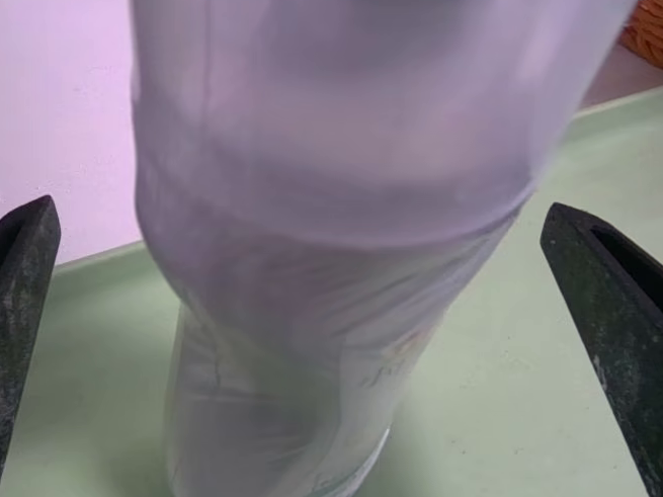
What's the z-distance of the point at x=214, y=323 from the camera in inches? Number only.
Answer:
2.8
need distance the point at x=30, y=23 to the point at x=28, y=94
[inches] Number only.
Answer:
1.8
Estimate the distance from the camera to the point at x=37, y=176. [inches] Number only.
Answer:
8.0
